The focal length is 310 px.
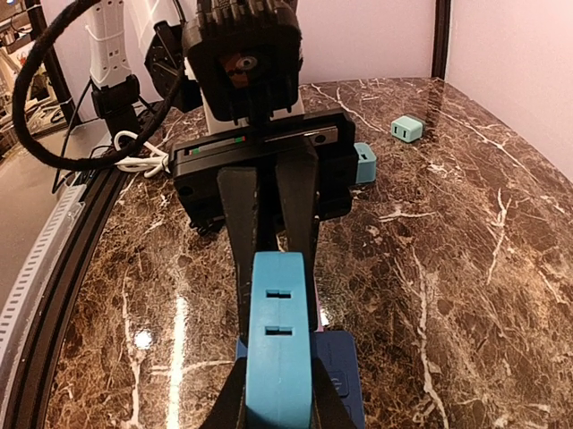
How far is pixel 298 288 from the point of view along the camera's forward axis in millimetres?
92

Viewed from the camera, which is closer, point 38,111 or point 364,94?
point 364,94

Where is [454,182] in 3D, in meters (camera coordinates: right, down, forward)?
(0.232, -0.043, 0.357)

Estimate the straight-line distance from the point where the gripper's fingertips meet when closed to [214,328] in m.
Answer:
0.171

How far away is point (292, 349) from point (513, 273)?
0.954ft

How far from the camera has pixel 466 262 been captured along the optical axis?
26.6 centimetres

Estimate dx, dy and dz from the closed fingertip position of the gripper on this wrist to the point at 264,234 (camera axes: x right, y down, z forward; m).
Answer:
(-0.006, -0.043, 0.043)

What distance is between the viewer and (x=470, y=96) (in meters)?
0.608

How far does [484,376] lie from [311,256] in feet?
0.636

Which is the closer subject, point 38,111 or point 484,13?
point 484,13

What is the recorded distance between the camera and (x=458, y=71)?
2.060 ft

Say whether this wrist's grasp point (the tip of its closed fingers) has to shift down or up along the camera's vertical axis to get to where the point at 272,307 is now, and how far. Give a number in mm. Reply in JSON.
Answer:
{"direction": "up", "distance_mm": 25}

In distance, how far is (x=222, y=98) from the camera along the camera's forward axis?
0.106m

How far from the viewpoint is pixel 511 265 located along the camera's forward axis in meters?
0.252

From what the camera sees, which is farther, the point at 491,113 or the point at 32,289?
the point at 491,113

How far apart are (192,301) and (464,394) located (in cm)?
24.8

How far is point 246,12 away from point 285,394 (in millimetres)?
102

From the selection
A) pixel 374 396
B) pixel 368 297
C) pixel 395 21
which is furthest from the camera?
pixel 395 21

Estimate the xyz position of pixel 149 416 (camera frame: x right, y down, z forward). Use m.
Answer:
(-0.100, 0.158, 0.190)

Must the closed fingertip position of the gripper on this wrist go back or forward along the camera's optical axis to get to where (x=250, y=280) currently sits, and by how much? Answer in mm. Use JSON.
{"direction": "forward", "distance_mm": 28}

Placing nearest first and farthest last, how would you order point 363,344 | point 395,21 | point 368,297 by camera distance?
point 363,344
point 368,297
point 395,21

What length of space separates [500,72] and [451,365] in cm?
60.2

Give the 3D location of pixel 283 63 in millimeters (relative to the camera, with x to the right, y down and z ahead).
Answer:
(2, -50, 93)

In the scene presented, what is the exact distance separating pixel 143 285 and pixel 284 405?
0.872ft

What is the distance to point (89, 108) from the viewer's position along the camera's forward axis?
69.5cm

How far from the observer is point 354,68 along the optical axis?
69.8 cm

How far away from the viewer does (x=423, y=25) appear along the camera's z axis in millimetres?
634
